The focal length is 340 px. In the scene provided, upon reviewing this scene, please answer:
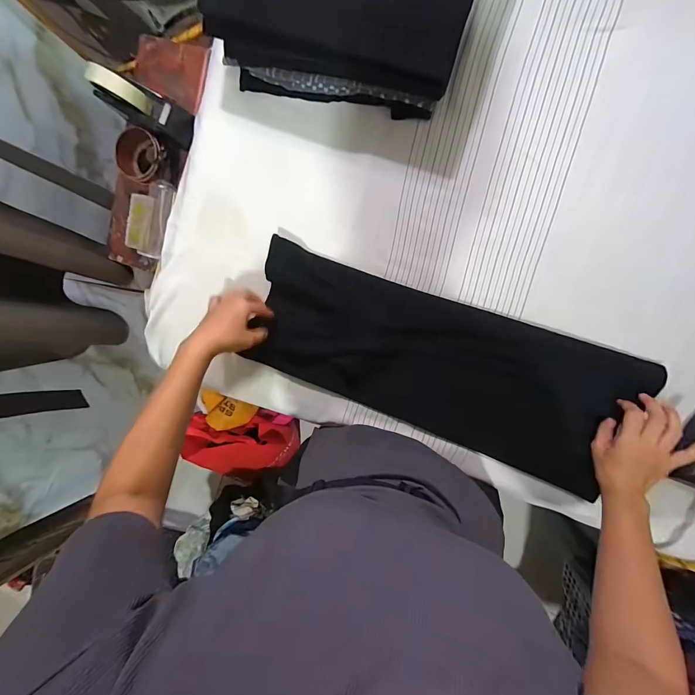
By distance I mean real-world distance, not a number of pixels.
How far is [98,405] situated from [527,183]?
3.418 feet

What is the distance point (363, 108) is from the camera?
0.536 metres

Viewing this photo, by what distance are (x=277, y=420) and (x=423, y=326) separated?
0.626 meters

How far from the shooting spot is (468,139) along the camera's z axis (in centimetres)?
51.4

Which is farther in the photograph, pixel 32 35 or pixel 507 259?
pixel 32 35

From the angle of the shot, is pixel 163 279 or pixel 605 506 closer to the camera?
pixel 605 506

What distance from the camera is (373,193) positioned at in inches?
21.92

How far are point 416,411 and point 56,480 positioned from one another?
860 millimetres

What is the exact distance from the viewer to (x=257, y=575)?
274mm

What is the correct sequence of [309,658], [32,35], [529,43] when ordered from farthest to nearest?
[32,35] > [529,43] > [309,658]

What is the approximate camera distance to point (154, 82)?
0.623 m

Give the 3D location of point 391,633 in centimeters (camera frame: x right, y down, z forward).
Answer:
(3.8, 24.7, 29.0)

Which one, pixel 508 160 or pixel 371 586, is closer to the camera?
pixel 371 586

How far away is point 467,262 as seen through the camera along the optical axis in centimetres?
54.7

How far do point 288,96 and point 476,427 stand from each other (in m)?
0.749

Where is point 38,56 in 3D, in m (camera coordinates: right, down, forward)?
(-0.568, -0.536, 0.619)

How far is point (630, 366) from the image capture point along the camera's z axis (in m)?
0.558

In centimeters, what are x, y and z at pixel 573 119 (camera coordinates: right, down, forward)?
(32.2, -32.4, 47.9)

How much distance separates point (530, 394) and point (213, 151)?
0.761 meters

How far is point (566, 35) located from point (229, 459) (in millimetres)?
1232

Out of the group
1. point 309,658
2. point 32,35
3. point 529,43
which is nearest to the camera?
point 309,658

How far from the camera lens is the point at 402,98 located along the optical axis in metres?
0.486

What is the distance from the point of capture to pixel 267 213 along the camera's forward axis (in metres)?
0.588
